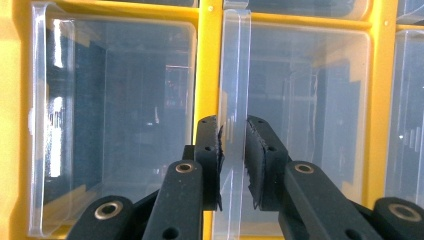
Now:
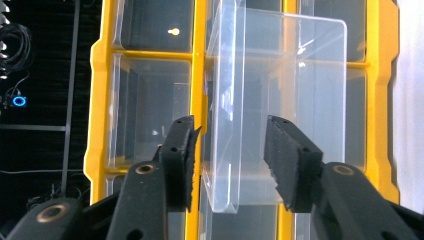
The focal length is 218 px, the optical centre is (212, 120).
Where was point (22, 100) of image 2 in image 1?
out of view
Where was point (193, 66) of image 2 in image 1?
[201, 30]
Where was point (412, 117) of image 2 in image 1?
out of view
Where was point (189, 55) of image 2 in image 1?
[192, 11]
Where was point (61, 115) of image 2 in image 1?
hidden
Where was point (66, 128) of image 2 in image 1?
hidden
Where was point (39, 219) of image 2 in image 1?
on the gripper
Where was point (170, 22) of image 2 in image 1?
out of view
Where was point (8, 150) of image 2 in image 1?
out of view
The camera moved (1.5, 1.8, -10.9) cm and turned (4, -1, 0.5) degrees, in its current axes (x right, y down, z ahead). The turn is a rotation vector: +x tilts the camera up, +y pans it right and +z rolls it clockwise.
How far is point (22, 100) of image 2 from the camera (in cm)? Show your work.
Match in image 1: out of view, so can't triangulate
Depth by eye ≈ 130.7 cm
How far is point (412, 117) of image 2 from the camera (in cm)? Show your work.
Match in image 1: out of view, so can't triangulate
Depth by eye ≈ 21.3 cm
